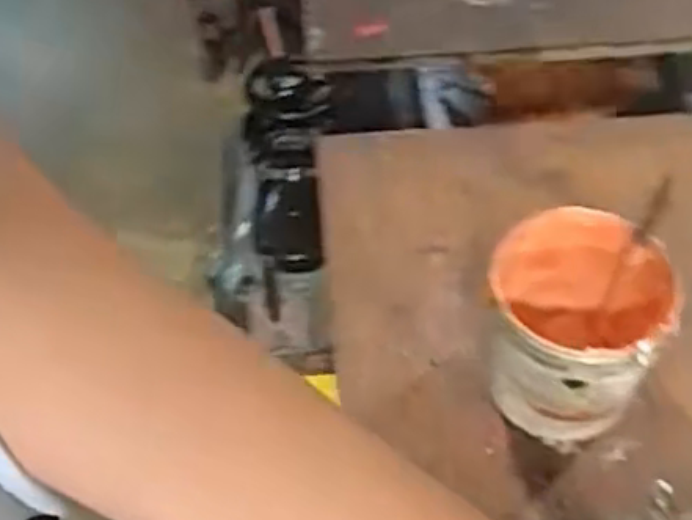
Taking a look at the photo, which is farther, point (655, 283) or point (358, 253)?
point (358, 253)

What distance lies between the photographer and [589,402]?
0.64 metres

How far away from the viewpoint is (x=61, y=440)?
284mm

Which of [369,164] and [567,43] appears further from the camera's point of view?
[567,43]

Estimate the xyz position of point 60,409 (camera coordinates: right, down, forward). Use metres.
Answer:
(-0.084, 0.044, 0.282)

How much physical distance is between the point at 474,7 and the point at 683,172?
323 millimetres

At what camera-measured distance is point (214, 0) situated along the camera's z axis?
2440 mm

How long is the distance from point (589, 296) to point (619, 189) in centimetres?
15.6

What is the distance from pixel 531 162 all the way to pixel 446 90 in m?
1.09

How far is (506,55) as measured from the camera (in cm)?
99.1

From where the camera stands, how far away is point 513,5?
3.408ft

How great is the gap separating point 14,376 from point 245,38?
2.03 m

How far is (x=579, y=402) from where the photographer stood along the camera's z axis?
64.5cm

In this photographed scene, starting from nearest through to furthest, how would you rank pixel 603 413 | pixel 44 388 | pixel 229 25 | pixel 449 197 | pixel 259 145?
pixel 44 388 → pixel 603 413 → pixel 449 197 → pixel 259 145 → pixel 229 25

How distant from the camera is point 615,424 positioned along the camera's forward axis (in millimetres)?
698

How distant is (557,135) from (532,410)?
32.5 cm

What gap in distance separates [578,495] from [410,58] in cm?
51.9

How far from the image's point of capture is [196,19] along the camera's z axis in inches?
99.78

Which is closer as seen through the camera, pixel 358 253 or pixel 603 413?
pixel 603 413

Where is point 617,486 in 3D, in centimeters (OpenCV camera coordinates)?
(19.3, 16.0, 67.4)

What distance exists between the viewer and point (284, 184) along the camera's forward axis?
5.953 feet

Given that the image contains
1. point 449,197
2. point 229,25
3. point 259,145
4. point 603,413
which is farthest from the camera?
point 229,25

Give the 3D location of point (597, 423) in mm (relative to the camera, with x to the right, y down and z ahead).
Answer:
(177, 115, 670)
